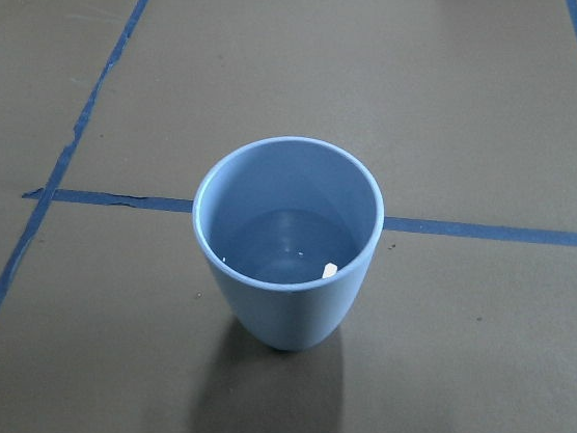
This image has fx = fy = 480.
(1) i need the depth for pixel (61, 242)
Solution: 31.5 centimeters
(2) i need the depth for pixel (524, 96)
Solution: 38.0 centimeters
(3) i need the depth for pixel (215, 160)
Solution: 35.2 centimeters
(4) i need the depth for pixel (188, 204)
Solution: 33.0 centimeters
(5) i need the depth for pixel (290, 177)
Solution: 23.9 centimeters
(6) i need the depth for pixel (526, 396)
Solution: 25.9 centimeters
